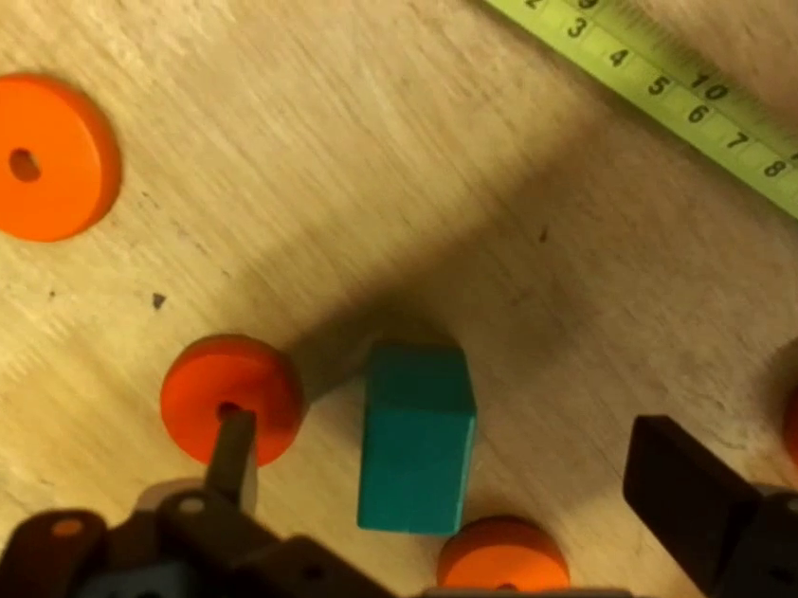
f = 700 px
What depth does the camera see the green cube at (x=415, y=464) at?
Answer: Around 150 mm
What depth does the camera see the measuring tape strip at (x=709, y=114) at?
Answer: Around 135 mm
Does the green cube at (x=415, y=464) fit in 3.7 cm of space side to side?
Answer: Yep
